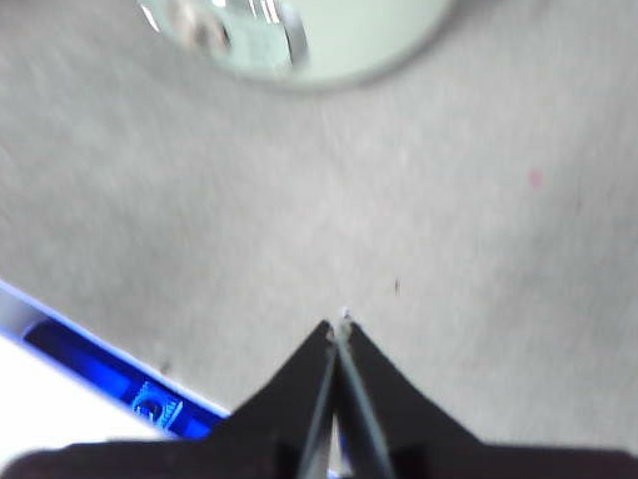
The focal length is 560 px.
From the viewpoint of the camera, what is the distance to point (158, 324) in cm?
38.3

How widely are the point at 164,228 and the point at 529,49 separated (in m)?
0.309

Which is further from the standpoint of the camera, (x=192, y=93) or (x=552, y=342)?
(x=192, y=93)

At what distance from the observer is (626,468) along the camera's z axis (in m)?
0.056

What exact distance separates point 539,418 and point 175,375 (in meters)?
0.243

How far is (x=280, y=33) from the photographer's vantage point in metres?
0.325

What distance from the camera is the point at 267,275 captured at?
0.393 metres

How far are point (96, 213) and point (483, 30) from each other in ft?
1.053

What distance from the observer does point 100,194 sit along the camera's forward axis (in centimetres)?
40.0

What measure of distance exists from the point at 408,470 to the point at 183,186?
36.0 cm

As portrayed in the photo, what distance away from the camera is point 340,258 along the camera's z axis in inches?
15.61

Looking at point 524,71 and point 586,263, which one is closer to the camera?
point 586,263

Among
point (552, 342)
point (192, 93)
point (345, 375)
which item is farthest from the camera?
point (192, 93)

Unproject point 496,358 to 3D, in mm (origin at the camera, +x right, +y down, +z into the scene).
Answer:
(121, 81, 385)

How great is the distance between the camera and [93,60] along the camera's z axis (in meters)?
0.421

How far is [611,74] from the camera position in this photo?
1.414ft

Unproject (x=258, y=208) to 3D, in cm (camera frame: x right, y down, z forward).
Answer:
(-4.3, -2.2, 40.2)
